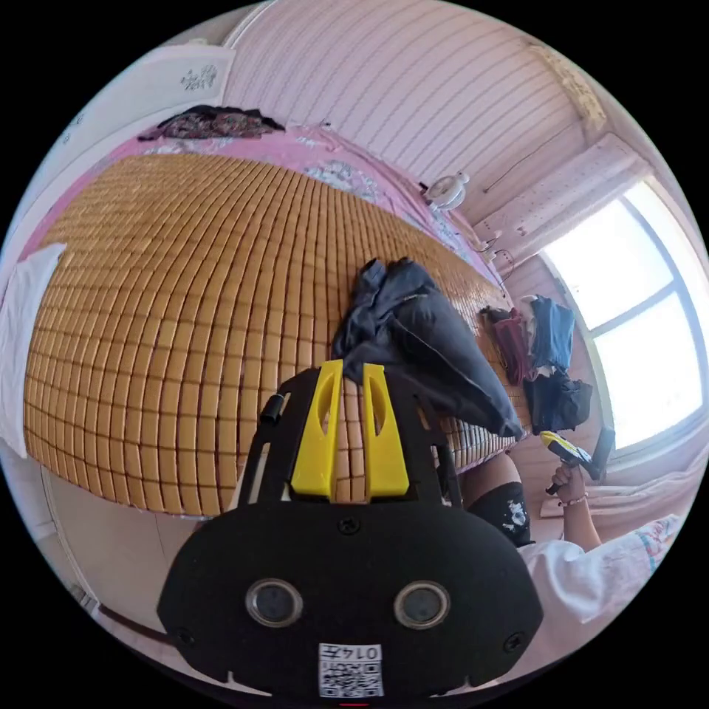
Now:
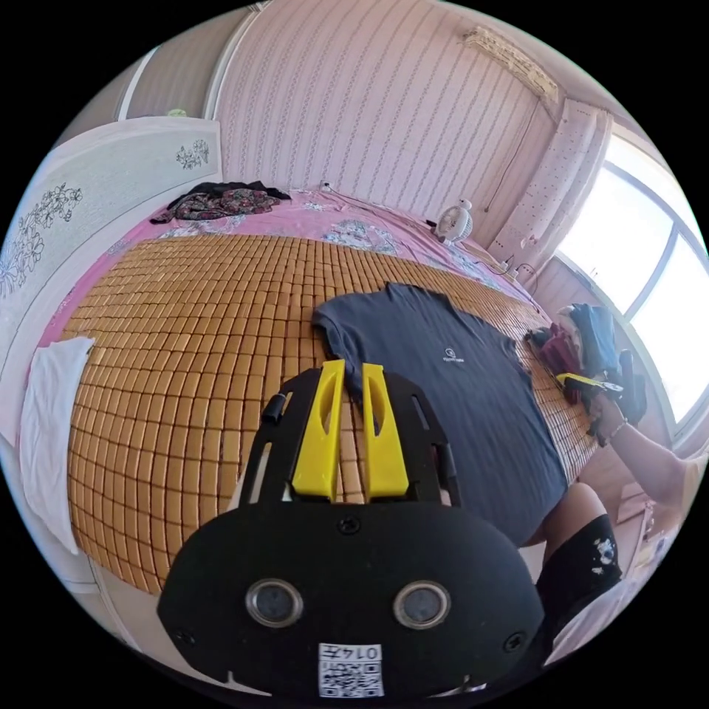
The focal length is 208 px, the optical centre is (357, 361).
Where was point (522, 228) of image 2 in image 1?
[514, 218]
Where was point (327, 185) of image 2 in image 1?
[328, 125]
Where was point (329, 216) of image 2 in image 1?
[318, 152]
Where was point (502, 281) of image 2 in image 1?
[477, 258]
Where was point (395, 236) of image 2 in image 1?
[380, 186]
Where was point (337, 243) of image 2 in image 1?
[316, 178]
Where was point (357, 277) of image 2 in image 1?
[325, 211]
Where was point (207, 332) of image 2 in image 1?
[167, 239]
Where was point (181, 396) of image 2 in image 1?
[132, 293]
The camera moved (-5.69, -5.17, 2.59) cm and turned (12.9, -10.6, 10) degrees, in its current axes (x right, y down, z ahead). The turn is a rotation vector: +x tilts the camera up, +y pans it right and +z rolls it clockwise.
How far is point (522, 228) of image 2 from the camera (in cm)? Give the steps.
Match in image 1: (514, 218)
Lens distortion: too large to triangulate
Depth by eye ≈ 166.6 cm
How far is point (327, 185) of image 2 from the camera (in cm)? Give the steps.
Match in image 1: (328, 125)
Lens distortion: too large to triangulate
Depth by eye ≈ 150.9 cm
